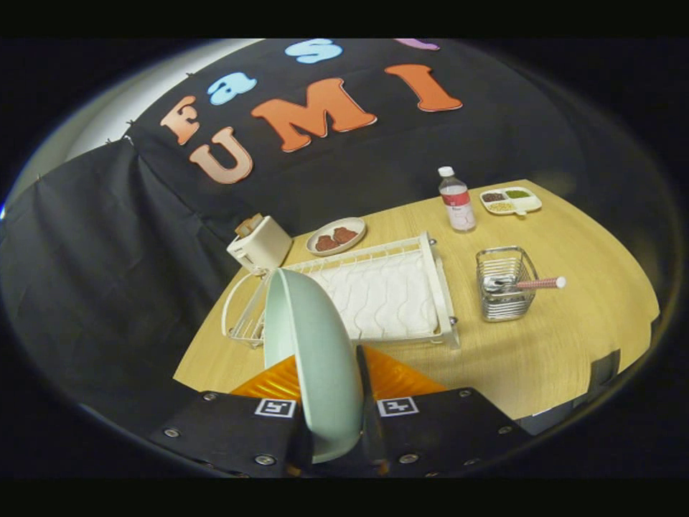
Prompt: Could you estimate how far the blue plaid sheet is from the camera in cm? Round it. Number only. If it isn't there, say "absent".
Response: absent

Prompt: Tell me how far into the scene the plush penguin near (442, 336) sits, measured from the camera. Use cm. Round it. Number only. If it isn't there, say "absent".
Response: absent

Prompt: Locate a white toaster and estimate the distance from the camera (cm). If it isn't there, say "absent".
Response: (259, 244), 67 centimeters

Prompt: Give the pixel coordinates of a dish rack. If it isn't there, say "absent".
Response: (367, 298)

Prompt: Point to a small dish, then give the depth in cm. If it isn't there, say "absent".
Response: (336, 236), 71 centimeters

